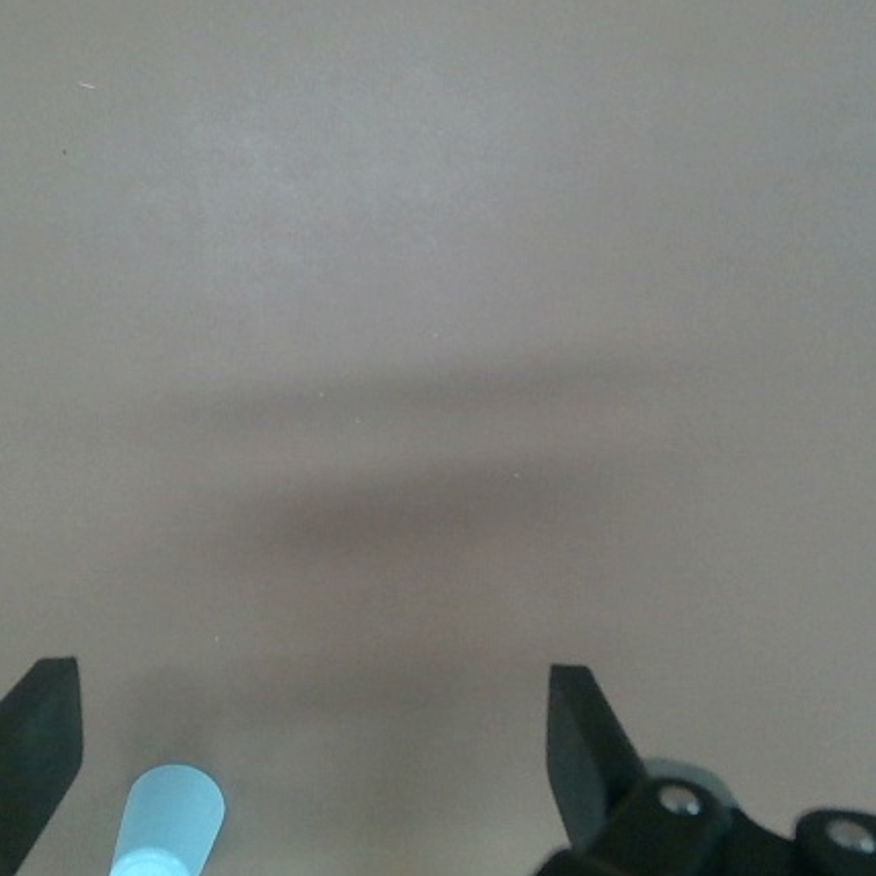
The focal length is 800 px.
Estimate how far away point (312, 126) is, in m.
0.539
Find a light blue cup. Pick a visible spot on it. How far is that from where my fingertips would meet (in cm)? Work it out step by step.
Where the fingertips would meet: at (322, 680), depth ≈ 16.4 cm
Light blue cup: at (169, 823), depth ≈ 56.2 cm
Ahead = object depth − fingertip depth = 56.2 − 16.4 = 39.8 cm
Right of the fingertips ≈ -13.6 cm
Down from the fingertips ≈ 24.9 cm
Distance = √(ahead² + right² + down²) = √(39.8² + (-13.6)² + 24.9²) = 48.9 cm
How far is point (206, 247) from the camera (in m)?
0.551
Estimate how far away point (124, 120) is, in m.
0.536
